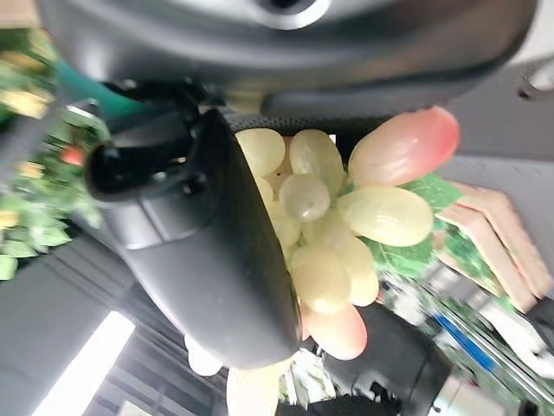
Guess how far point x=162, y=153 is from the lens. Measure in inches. 2.3 inches.
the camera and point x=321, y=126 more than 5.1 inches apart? Nope.
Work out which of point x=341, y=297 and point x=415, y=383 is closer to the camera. Point x=341, y=297.
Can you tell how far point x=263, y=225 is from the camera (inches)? 3.0 inches.
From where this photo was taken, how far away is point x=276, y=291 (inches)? 3.4 inches.
